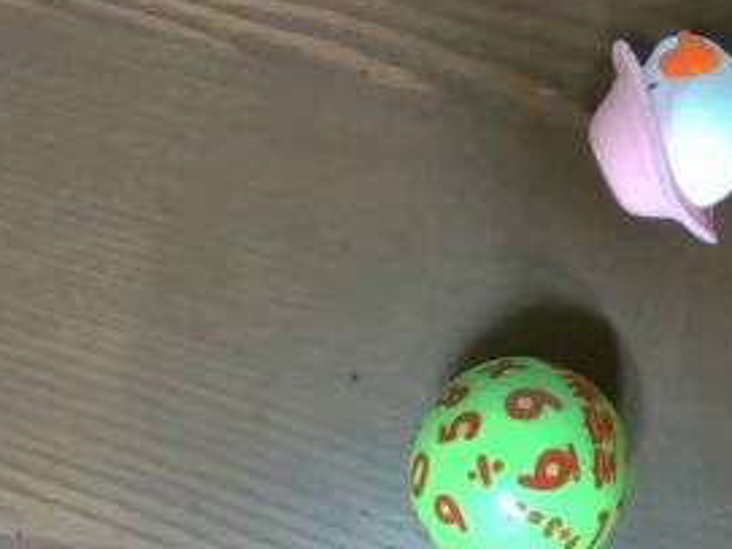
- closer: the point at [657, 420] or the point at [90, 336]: The point at [657, 420]
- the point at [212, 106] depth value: 33.3 centimetres
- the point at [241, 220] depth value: 32.6 centimetres
